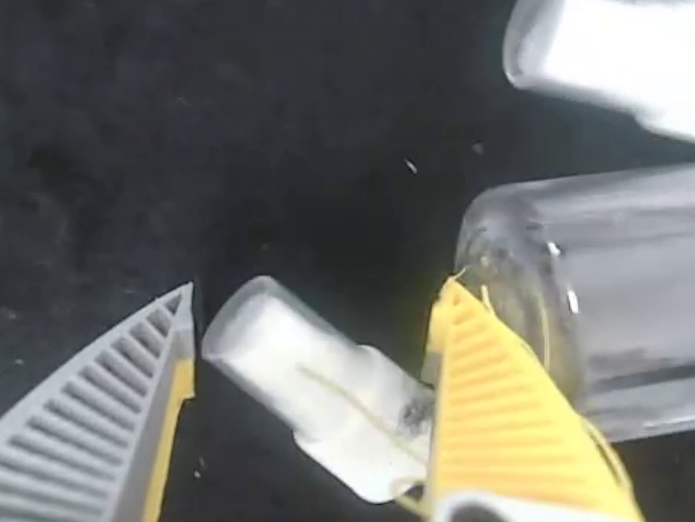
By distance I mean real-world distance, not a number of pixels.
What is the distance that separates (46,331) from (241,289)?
3.8 centimetres

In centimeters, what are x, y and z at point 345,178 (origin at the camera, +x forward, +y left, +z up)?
(12.9, 0.0, 1.5)

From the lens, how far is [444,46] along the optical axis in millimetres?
123

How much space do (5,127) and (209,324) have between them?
5.2cm

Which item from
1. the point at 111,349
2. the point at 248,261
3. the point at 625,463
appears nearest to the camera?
the point at 111,349

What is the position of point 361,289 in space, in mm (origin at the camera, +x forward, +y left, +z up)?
(139, -3, -6)

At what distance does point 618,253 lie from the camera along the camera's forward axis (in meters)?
0.11

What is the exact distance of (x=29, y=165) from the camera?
0.12m

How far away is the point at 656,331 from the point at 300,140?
6.4 centimetres

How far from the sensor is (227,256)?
130mm

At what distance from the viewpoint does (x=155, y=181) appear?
12.2 centimetres

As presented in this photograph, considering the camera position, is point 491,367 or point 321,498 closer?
point 491,367

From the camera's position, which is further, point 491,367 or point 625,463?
point 625,463

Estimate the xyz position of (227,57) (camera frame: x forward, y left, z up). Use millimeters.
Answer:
(116, 21, 35)

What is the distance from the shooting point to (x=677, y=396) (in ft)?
0.36

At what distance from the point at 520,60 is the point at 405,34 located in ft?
0.07

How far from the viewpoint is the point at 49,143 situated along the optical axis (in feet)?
0.38

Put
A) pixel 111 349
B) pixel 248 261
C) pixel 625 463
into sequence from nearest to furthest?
pixel 111 349
pixel 248 261
pixel 625 463

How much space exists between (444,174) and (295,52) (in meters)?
0.04

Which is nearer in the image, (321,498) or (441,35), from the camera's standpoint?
(441,35)

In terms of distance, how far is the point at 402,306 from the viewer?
141 millimetres

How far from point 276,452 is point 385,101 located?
0.251ft

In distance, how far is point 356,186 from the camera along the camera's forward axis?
0.427ft
